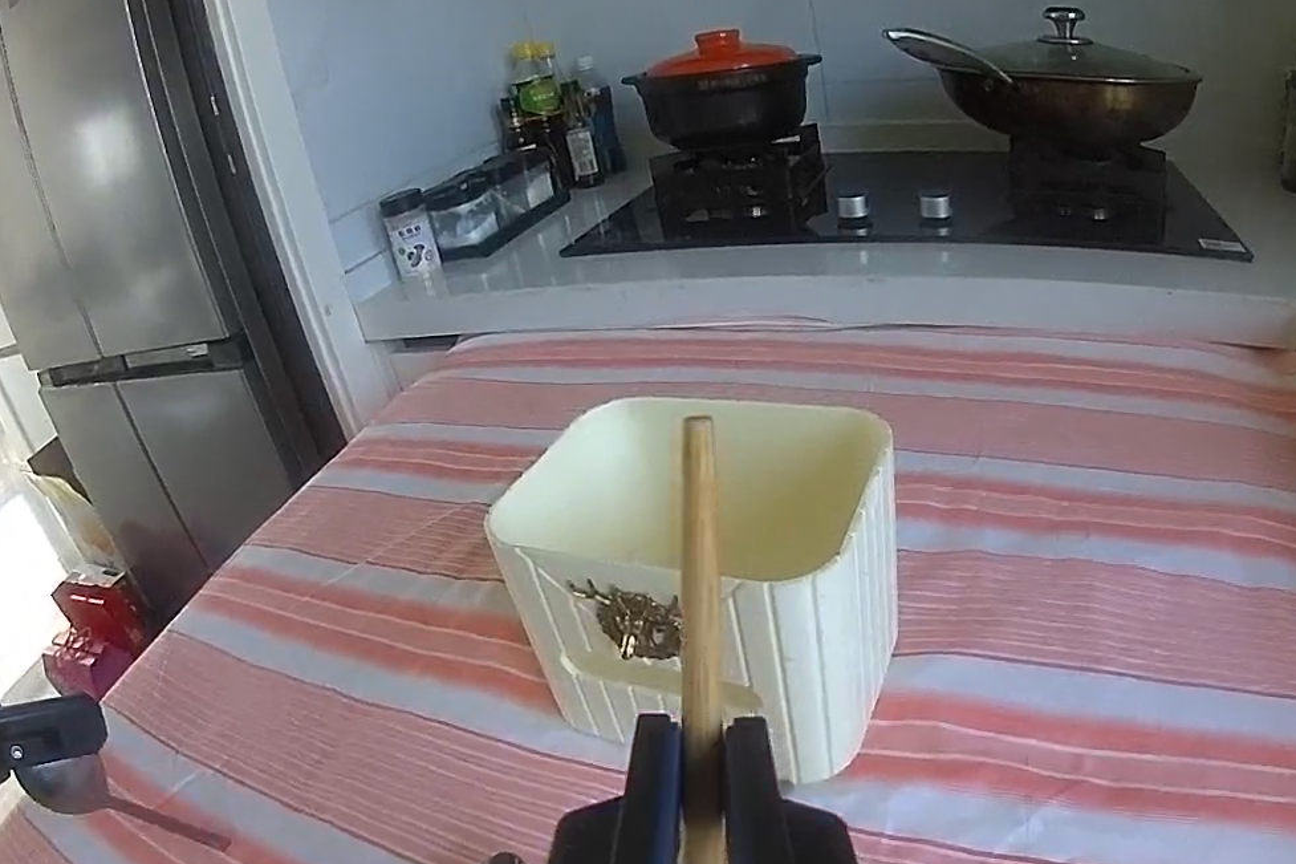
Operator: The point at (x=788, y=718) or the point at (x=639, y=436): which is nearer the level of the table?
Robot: The point at (x=788, y=718).
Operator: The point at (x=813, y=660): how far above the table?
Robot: 8.0 cm.
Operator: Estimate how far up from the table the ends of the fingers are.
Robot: 20.9 cm.
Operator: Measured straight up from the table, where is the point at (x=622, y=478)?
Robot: 8.8 cm.
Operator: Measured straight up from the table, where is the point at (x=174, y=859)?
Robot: 0.0 cm.
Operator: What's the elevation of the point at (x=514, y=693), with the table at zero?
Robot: 0.0 cm.
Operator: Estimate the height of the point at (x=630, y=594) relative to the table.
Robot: 10.8 cm.
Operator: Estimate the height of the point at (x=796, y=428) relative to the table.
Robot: 10.9 cm.
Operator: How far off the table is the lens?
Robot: 31.4 cm.
